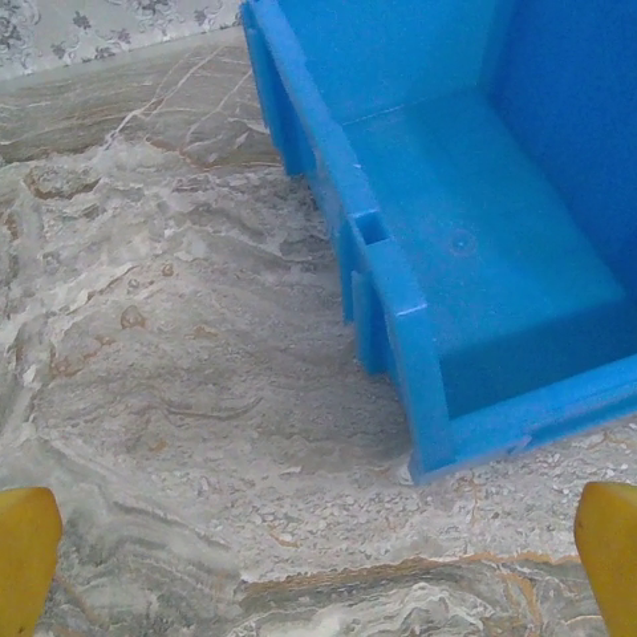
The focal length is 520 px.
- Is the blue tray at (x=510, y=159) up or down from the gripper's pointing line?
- up
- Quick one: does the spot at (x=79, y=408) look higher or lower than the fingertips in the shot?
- higher
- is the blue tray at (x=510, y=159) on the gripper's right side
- yes
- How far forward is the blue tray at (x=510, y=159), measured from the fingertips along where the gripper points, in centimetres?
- 25.1 cm
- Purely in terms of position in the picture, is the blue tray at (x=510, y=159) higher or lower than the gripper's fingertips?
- higher
